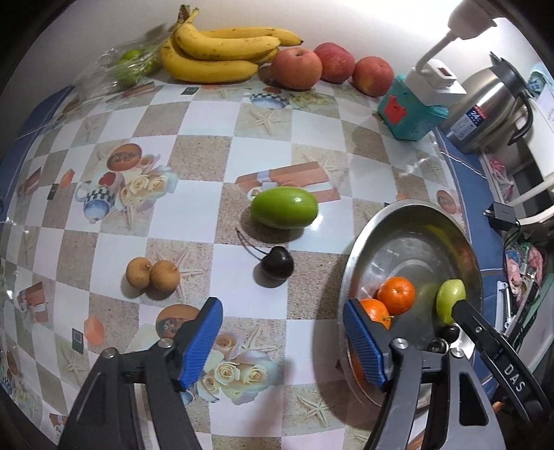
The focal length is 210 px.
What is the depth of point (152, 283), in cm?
14.9
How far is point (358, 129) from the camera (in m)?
0.246
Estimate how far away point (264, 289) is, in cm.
17.8
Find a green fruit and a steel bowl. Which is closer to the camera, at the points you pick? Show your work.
Green fruit: at (283, 207), depth ~ 16.6 cm
Steel bowl: at (410, 239), depth ~ 21.5 cm
Compare the depths: 16.6 < 21.5
Closer to the camera: green fruit
